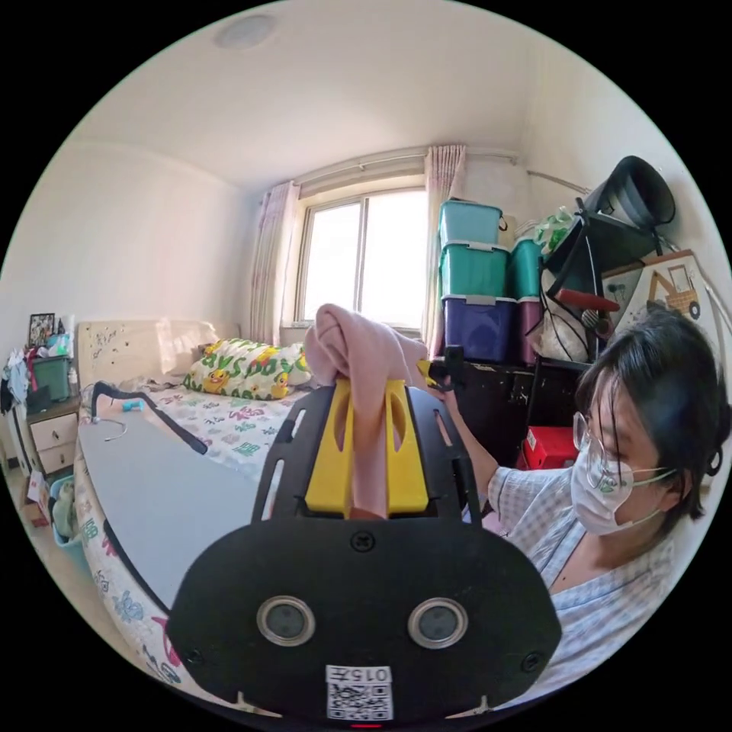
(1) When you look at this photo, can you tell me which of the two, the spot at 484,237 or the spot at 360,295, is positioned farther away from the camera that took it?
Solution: spot at 360,295
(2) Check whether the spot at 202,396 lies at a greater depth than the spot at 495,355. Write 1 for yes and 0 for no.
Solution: 1
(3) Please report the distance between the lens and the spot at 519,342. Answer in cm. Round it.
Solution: 114
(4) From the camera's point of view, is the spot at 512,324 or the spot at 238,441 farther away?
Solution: spot at 512,324
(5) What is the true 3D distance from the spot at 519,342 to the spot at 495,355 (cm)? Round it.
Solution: 19
